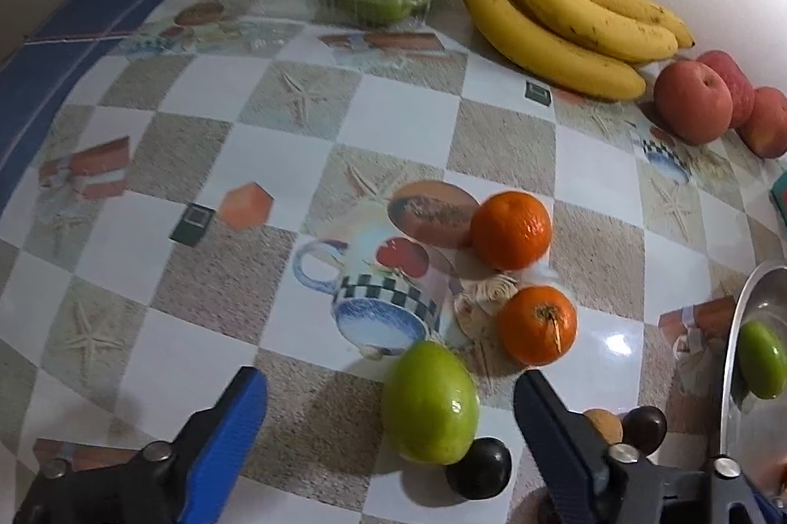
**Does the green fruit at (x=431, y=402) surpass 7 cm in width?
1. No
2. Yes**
1

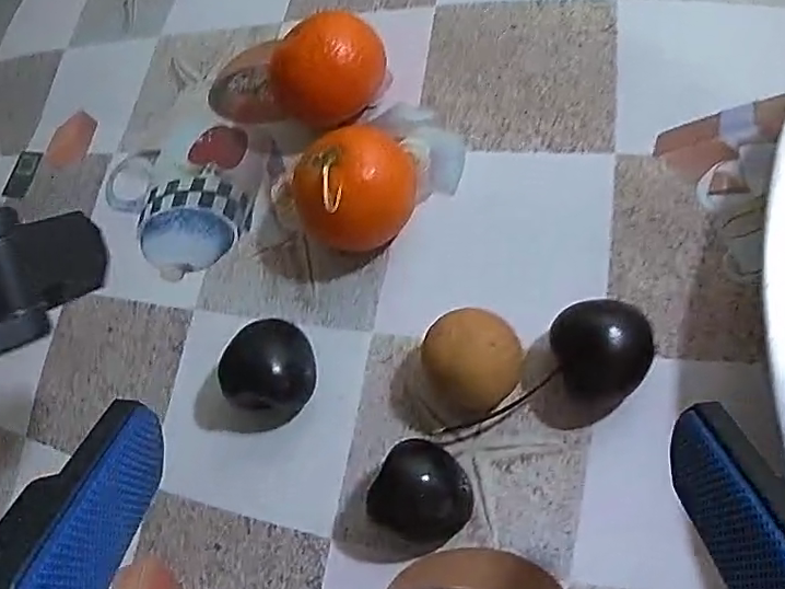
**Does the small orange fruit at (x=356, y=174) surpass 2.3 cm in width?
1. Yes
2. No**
1

